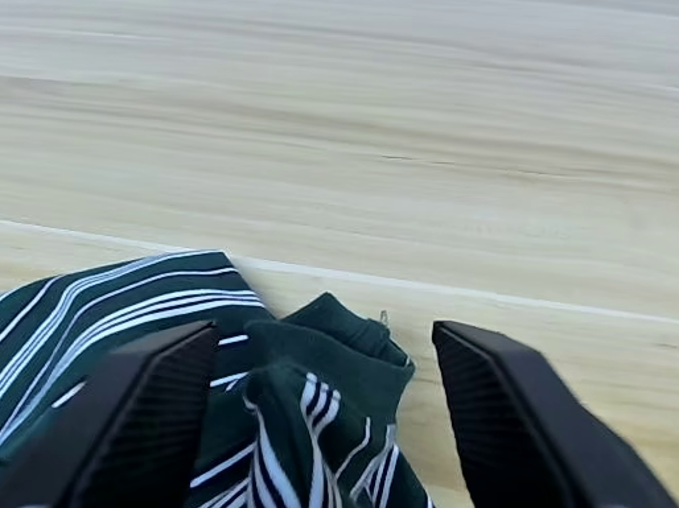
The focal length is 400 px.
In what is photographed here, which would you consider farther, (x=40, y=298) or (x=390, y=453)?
(x=40, y=298)

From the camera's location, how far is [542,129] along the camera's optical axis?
10.58 inches

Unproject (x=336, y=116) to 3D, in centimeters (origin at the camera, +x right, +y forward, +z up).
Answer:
(-0.2, 27.5, 8.9)

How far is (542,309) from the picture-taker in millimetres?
185

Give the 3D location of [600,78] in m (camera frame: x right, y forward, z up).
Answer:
(0.187, 0.307, 0.125)

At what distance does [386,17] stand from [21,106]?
0.285 m

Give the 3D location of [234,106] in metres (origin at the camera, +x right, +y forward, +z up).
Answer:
(-0.071, 0.280, 0.099)

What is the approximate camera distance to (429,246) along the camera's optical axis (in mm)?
207

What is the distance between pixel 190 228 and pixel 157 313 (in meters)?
0.073

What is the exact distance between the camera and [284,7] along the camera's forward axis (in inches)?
14.62

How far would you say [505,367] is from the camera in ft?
0.223

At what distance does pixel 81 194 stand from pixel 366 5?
288 millimetres

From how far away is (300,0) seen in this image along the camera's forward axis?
38.1 centimetres

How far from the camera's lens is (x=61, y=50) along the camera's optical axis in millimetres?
324

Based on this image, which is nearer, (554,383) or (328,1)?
(554,383)

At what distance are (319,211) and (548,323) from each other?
0.125 m

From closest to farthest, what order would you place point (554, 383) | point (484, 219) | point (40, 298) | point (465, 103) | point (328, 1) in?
point (554, 383) → point (40, 298) → point (484, 219) → point (465, 103) → point (328, 1)

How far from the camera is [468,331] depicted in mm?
87

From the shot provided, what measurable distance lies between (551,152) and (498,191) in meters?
0.052

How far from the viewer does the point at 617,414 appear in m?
0.155

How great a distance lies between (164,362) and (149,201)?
176mm

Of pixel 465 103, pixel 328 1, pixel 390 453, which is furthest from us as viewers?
pixel 328 1

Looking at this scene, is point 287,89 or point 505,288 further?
point 287,89
